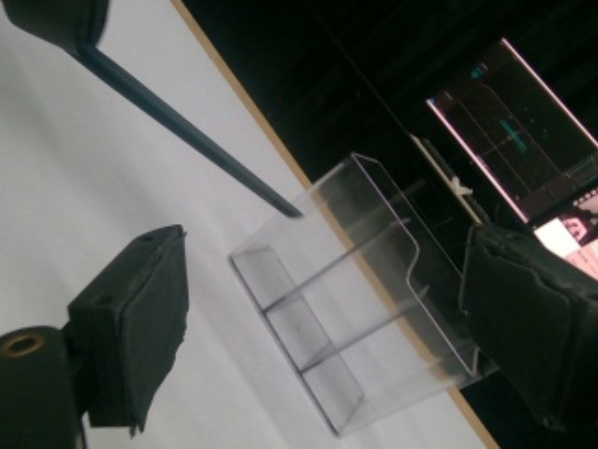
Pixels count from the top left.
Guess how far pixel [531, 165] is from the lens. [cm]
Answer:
Roughly 151 centimeters
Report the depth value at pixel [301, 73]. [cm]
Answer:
Roughly 148 centimeters
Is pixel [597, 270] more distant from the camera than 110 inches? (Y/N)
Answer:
N
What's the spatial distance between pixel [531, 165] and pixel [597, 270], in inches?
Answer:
Roughly 17 inches
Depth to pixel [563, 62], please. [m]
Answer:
Roughly 1.83 meters
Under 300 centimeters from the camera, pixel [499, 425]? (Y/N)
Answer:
Y
